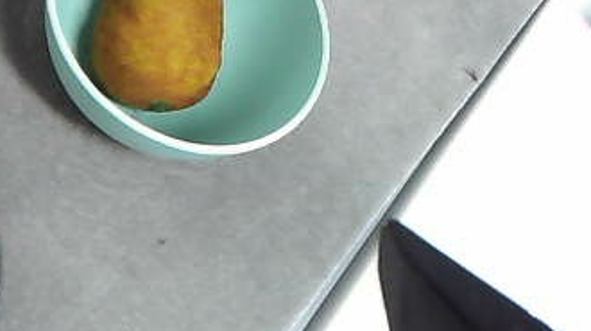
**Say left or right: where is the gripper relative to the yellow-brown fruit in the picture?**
right

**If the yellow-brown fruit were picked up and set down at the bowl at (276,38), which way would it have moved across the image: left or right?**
right

